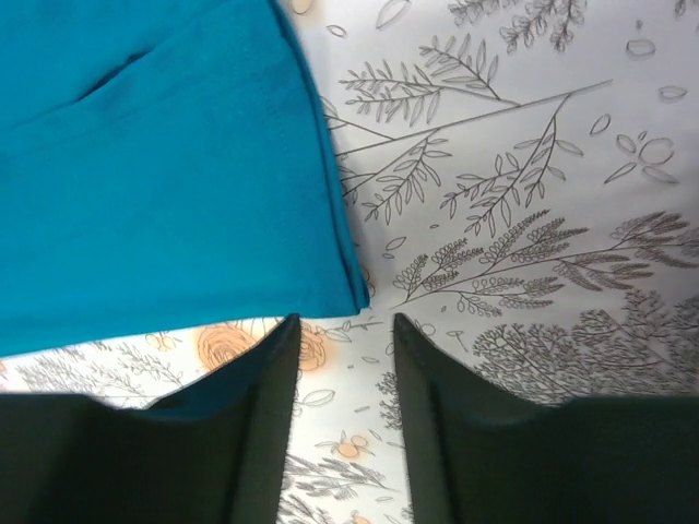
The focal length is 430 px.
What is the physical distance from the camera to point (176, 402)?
2.93 inches

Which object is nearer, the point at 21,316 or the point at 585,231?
the point at 585,231

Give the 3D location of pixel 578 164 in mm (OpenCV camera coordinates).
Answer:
(70, -32, 131)

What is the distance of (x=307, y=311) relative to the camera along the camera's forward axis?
0.184 meters

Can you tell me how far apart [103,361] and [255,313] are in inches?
4.85

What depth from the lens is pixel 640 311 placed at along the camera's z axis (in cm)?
14.6

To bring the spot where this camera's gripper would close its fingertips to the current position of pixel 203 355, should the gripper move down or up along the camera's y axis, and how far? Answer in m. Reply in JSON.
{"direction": "down", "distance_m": 0.027}

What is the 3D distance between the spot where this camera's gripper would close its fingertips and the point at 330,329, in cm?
4.2

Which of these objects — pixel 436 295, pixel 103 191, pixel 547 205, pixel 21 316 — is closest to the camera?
pixel 547 205

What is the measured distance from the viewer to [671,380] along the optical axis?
154mm

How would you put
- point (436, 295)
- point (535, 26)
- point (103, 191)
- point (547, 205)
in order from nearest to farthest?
point (535, 26)
point (547, 205)
point (436, 295)
point (103, 191)

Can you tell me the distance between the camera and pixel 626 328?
0.491ft

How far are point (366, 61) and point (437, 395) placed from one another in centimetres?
10.6

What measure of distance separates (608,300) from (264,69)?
141 millimetres

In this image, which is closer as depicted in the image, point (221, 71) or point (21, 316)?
point (221, 71)

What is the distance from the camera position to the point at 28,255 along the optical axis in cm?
22.4

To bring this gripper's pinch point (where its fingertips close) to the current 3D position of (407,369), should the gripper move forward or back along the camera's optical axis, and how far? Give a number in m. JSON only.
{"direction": "back", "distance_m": 0.041}

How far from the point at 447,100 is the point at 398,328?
7.2 cm

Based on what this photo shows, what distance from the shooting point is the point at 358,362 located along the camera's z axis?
0.194m

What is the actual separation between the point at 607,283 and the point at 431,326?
65 mm

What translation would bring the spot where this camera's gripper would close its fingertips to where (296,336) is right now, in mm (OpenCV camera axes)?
(-15, 2, -18)

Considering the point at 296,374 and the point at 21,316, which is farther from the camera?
the point at 21,316

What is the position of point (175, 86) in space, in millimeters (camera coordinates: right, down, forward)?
(-64, -66, 155)

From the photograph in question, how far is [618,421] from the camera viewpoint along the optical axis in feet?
0.109

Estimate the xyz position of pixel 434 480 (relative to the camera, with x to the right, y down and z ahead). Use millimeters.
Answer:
(15, 37, 74)

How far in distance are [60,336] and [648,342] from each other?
0.960 feet

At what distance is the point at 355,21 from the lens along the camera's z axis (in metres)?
0.131
